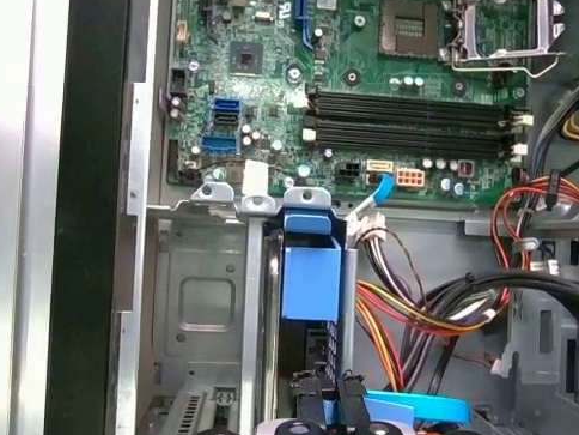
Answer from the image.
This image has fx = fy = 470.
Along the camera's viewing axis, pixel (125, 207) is 15.7 cm out.
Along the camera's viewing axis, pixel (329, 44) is 32.0 cm out.
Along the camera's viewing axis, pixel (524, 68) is 31.1 cm out.
